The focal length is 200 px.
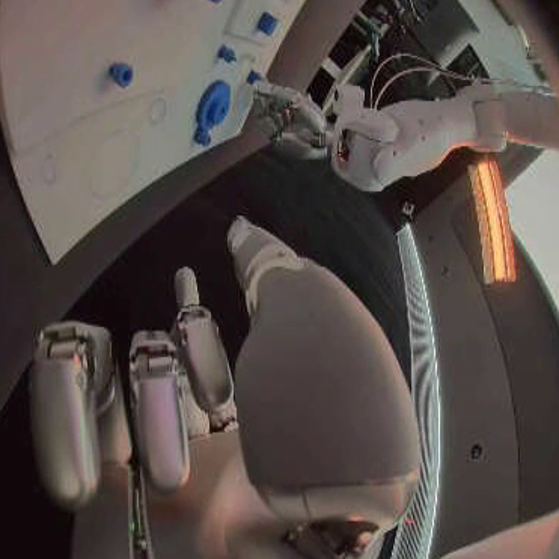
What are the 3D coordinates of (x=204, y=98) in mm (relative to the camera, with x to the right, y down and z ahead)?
(-87, -190, 215)

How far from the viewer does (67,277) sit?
15.8 cm

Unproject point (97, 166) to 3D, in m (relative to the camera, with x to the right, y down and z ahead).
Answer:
(-0.160, -0.091, 0.128)

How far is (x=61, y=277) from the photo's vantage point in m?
0.147

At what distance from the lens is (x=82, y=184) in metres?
0.120

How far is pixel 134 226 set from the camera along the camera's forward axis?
25.8 cm

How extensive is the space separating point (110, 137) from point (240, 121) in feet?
0.962

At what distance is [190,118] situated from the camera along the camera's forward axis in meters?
0.223

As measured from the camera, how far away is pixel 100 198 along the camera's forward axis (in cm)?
15.3

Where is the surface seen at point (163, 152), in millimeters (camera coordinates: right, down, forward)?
(-141, -136, 217)

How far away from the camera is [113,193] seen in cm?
17.1

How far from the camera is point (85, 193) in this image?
5.08 inches

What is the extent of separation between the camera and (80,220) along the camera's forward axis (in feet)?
0.456
